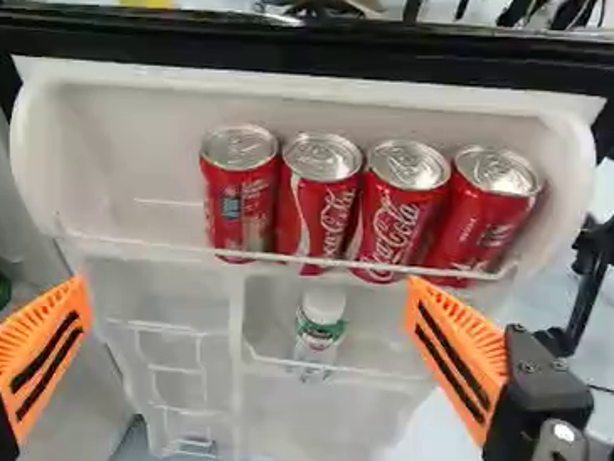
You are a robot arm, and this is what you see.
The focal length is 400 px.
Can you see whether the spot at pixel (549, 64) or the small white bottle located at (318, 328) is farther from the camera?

The small white bottle located at (318, 328)

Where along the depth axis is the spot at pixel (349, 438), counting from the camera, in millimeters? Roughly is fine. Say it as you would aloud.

Six hundred sixty-eight millimetres

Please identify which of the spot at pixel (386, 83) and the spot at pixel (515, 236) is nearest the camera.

The spot at pixel (386, 83)

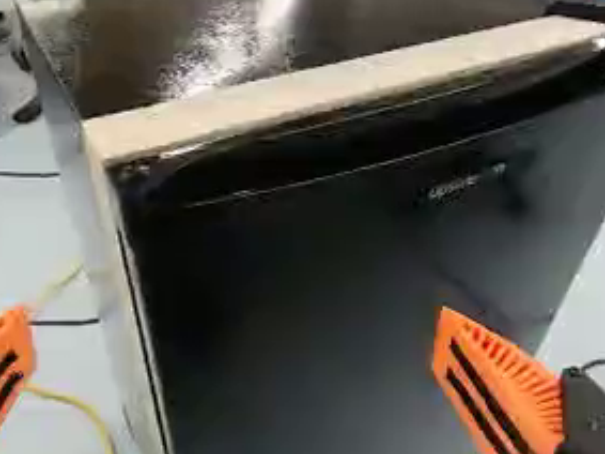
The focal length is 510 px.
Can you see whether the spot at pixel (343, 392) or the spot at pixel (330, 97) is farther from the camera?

The spot at pixel (343, 392)

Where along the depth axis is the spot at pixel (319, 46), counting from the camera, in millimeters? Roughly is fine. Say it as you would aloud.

Three hundred ninety-three millimetres

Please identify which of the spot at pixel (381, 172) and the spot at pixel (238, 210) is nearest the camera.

The spot at pixel (238, 210)

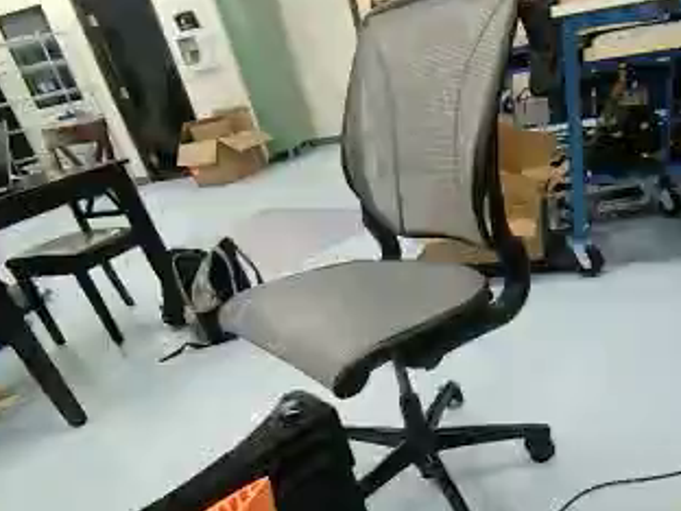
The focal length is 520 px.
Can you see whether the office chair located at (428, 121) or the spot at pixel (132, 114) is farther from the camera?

The spot at pixel (132, 114)

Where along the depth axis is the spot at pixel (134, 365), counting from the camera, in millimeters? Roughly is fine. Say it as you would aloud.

Two thousand four hundred eighty-eight millimetres

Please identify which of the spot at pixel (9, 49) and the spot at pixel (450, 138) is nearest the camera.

The spot at pixel (450, 138)

